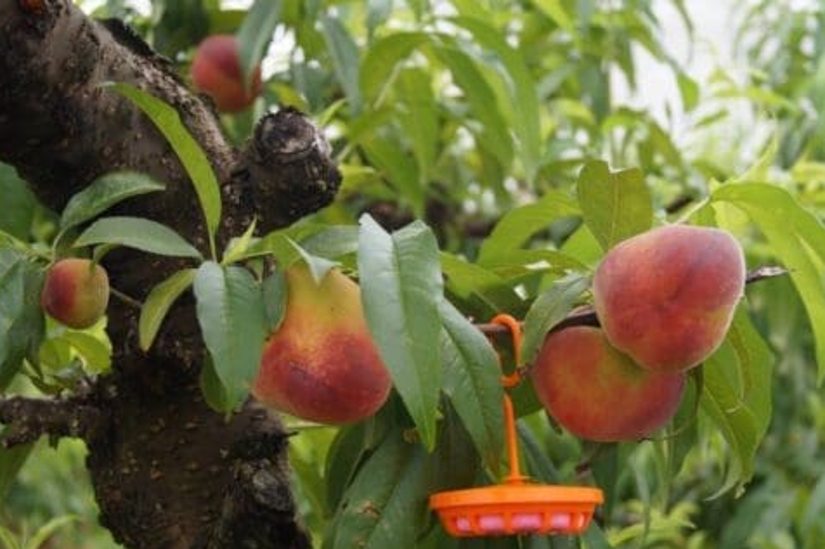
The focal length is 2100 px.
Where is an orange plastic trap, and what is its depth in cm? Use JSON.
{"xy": [515, 489], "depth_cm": 92.6}
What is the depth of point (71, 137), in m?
1.05
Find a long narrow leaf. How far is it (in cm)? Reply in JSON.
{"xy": [404, 312], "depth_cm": 86.8}
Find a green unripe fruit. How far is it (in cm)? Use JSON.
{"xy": [75, 293], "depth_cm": 97.1}
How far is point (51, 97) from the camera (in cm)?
103.3
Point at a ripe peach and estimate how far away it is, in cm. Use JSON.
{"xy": [323, 354], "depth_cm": 93.1}
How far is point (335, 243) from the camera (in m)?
0.95
